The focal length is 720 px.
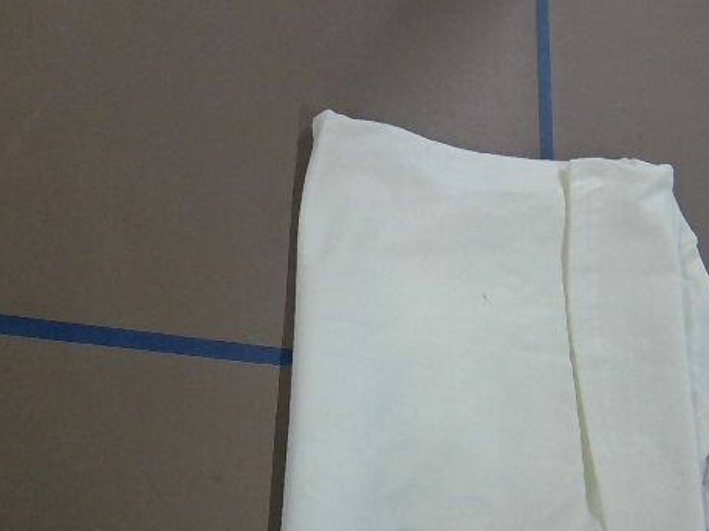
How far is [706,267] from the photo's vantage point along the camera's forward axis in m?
0.50

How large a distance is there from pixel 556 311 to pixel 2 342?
316 mm

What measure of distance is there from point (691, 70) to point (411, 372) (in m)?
0.33

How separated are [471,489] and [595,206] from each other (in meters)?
0.20

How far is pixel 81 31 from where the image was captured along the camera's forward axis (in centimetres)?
41.7

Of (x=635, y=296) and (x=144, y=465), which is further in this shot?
(x=635, y=296)

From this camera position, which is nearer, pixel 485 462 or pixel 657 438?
pixel 485 462

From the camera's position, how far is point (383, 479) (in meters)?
0.38

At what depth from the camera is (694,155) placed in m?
0.53

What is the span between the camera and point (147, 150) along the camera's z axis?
1.333 feet

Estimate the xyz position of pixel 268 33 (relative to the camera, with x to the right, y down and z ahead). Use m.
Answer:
(-0.054, -0.144, 0.454)

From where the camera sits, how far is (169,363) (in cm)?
37.4

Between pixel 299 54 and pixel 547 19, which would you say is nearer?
pixel 299 54

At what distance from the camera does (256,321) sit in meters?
0.40

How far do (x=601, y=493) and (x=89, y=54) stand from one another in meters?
0.39

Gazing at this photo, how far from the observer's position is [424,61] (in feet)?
1.59

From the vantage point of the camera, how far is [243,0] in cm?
45.6

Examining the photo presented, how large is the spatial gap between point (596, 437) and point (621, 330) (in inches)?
2.73

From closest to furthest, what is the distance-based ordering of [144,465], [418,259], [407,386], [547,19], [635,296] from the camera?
[144,465] → [407,386] → [418,259] → [635,296] → [547,19]

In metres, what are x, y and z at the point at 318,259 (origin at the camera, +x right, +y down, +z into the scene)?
(-0.021, -0.003, 0.413)

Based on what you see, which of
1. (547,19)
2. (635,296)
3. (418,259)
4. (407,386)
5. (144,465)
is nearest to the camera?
(144,465)

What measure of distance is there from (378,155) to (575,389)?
0.603 feet

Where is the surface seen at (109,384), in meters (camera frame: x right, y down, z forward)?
(-0.126, 0.061, 0.362)
